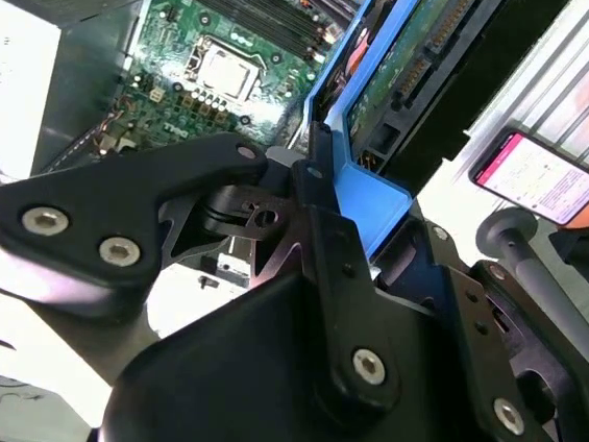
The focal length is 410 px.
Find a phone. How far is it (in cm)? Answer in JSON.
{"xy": [520, 169], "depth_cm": 48.4}
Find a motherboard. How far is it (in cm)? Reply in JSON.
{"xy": [228, 54], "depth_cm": 39.9}
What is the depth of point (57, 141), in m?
0.336
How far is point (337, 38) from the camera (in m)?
0.382
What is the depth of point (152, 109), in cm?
43.1
